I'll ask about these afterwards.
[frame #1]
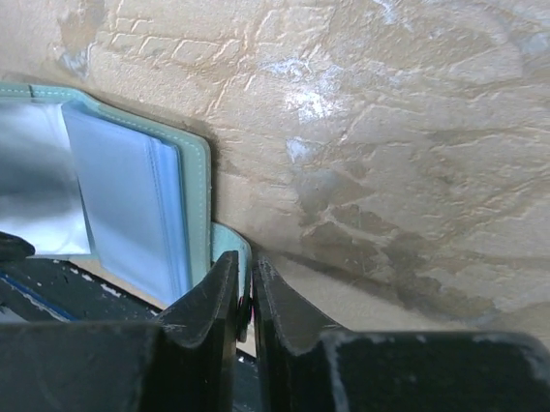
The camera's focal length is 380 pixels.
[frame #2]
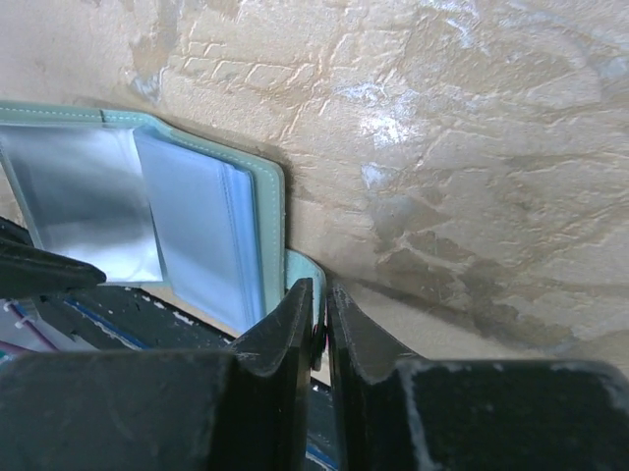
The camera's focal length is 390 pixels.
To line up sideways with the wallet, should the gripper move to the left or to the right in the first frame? Left.
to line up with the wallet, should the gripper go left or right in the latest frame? Left.
